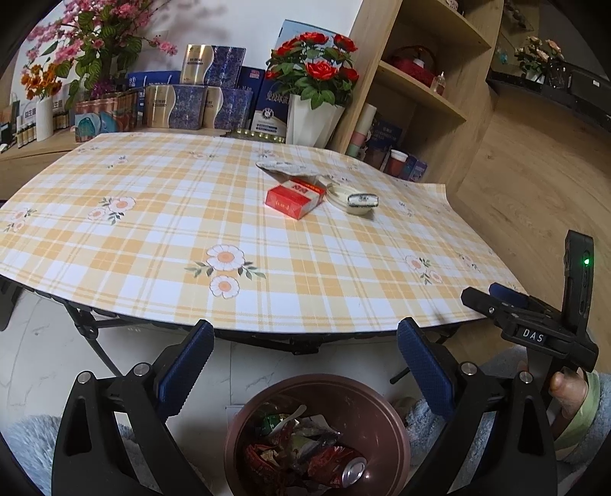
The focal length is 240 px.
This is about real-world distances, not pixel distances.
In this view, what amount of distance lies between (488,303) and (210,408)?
2.051 ft

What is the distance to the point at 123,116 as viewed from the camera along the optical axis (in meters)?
0.49

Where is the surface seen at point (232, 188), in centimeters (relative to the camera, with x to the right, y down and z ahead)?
(-10.9, -10.0, 33.9)

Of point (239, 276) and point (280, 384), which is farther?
point (280, 384)

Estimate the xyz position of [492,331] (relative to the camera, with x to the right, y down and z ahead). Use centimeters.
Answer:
(64.5, 26.5, 57.6)

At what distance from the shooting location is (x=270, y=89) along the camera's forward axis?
2.346 feet

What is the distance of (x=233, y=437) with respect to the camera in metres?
0.21

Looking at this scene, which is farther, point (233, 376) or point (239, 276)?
point (233, 376)

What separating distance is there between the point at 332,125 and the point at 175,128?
54.4 cm

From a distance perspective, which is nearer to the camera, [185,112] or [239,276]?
[239,276]

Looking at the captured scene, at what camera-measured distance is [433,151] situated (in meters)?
0.79

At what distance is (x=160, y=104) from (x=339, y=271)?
833 mm

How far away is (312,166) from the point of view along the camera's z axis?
544 mm

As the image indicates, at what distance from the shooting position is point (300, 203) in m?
0.31

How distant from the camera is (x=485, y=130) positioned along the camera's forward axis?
620 millimetres

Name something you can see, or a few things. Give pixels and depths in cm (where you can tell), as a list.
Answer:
- can (353, 471)
- red cigarette pack (294, 197): 31.9 cm
- white dish (339, 198)
- checked tablecloth (152, 228): 22.2 cm
- brown trash bin (397, 438): 25.3 cm

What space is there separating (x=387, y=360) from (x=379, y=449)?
51.1 centimetres

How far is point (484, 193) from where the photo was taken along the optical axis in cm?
66.5
